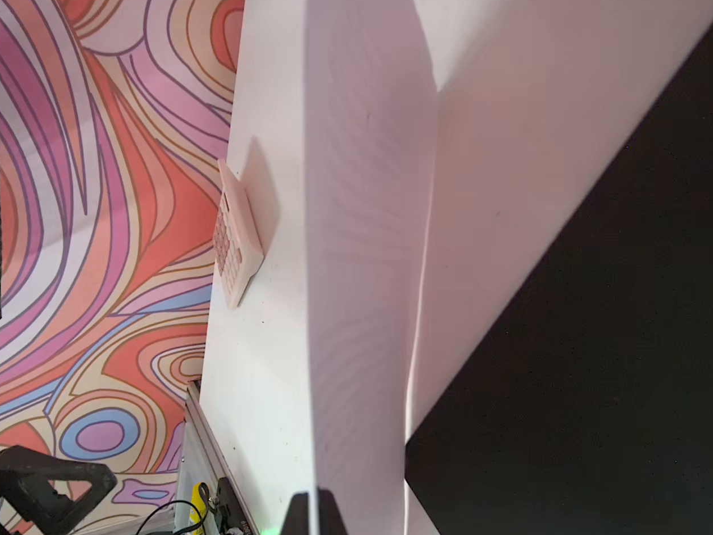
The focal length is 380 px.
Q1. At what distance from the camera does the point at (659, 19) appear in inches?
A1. 6.8 inches.

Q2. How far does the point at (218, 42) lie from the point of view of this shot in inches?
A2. 21.4 inches.

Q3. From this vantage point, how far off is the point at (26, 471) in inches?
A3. 8.1 inches.

